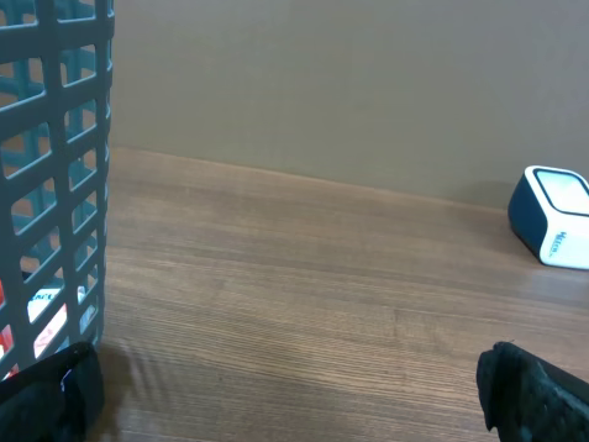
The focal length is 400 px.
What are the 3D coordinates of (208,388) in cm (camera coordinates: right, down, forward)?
(-6.1, 11.8, 28.3)

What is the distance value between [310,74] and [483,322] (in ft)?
1.25

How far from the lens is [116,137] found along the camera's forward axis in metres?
0.63

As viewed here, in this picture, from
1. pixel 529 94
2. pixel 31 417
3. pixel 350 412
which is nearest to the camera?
pixel 31 417

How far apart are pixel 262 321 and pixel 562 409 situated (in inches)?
11.51

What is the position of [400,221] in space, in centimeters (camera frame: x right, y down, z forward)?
(14.3, 0.1, 54.2)

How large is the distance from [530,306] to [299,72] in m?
0.41

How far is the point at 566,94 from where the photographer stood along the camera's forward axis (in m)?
0.53

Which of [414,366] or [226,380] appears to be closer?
[226,380]

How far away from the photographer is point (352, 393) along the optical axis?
0.29 meters

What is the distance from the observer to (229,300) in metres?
0.36

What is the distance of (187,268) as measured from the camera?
39.4 cm

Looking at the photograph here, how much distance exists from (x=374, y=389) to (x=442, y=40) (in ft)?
1.44

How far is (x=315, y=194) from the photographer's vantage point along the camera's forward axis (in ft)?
1.90

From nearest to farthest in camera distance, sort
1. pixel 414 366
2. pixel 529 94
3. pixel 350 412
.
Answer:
pixel 350 412
pixel 414 366
pixel 529 94

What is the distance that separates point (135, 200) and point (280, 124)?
0.23 metres

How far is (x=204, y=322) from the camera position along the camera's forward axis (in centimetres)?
33.6

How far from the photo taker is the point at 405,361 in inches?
12.99

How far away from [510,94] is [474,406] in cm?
42.4

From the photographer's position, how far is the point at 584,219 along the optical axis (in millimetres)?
477

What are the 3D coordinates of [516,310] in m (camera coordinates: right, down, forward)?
(0.228, 0.092, 0.408)

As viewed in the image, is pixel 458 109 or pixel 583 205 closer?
pixel 583 205

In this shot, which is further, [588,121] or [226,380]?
[588,121]
